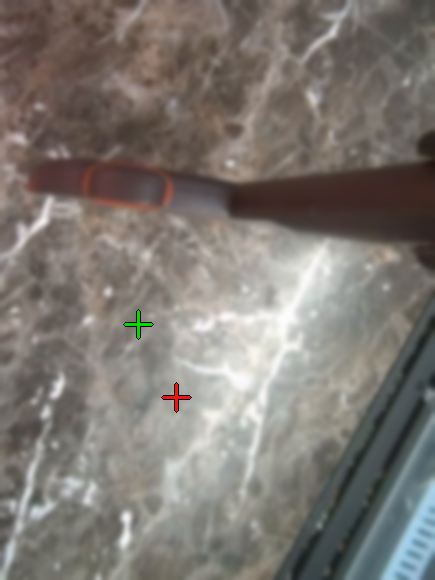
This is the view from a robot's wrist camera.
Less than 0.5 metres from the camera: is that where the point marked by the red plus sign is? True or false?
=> true
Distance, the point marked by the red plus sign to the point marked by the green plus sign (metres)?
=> A string stretched from the point marked by the red plus sign to the point marked by the green plus sign would measure 0.073 metres.
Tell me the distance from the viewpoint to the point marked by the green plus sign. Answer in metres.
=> From the lens, the point marked by the green plus sign is about 0.344 metres away.
